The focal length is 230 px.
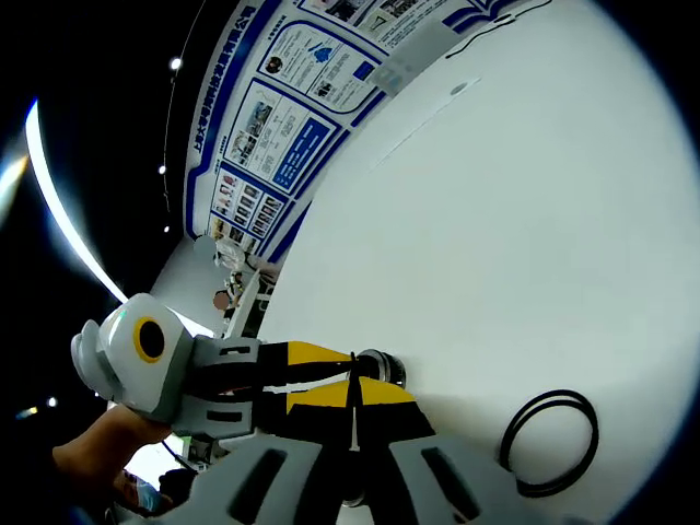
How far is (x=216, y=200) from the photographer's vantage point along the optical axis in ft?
9.473

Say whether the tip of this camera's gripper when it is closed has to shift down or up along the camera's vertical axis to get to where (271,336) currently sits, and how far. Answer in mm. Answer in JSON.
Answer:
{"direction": "down", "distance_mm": 82}

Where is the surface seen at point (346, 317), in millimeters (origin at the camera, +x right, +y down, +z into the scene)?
(-9, 49, 239)

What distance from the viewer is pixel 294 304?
0.427 m

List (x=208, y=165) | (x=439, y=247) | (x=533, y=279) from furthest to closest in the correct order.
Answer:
(x=208, y=165), (x=439, y=247), (x=533, y=279)

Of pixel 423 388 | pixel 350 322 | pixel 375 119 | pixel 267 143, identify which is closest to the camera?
pixel 423 388

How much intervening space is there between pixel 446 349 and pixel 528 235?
8.2 centimetres

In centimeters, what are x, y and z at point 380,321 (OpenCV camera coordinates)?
(2.1, 4.2, 18.9)

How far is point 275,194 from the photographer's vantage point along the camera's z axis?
2.723 m

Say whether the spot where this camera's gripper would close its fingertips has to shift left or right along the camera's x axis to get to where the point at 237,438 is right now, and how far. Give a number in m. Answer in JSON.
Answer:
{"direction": "left", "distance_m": 0.073}

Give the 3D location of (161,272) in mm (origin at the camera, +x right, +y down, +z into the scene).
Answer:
(-3553, 37, 3170)

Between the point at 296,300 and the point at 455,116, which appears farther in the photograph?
the point at 296,300

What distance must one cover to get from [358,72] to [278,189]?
1709 millimetres

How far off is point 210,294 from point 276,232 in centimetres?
173.2

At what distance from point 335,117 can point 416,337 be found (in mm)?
2269

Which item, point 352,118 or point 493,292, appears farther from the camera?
point 352,118

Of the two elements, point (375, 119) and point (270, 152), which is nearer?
point (375, 119)

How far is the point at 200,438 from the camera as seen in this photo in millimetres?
94

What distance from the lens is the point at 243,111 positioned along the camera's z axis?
5.810 ft

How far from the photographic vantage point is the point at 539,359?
7.2 centimetres

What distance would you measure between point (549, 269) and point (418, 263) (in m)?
0.108

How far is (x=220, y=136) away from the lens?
201.6cm

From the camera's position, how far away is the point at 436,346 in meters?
0.128

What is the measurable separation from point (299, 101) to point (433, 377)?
7.740 feet

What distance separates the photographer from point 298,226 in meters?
3.176

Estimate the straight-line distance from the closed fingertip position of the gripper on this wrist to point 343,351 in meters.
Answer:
0.088

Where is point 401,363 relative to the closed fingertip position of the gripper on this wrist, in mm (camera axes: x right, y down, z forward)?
(27, 0, 17)
